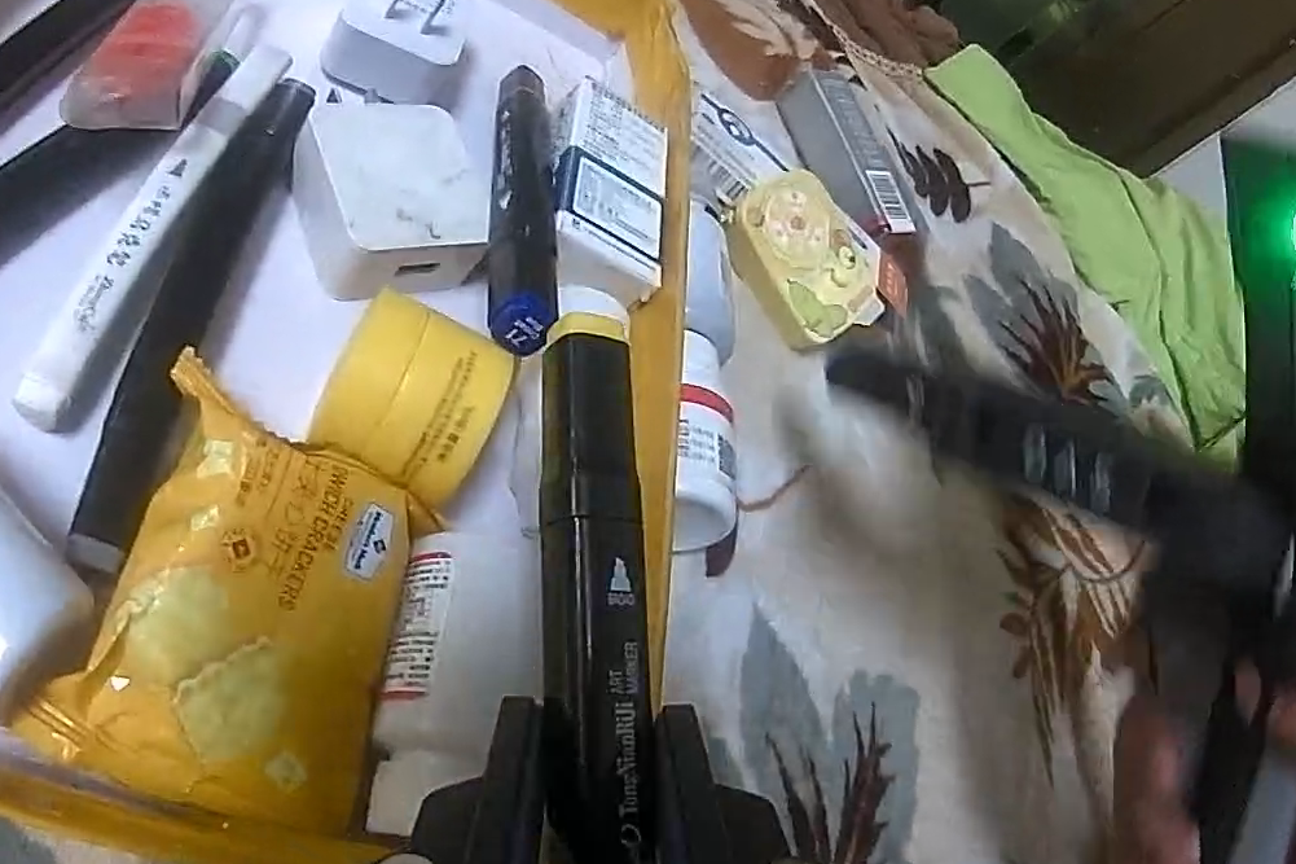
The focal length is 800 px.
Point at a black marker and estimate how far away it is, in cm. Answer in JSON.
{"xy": [594, 612], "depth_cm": 11.5}
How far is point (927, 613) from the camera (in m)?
0.29
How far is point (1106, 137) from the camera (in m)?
0.89
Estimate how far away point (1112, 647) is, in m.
0.34
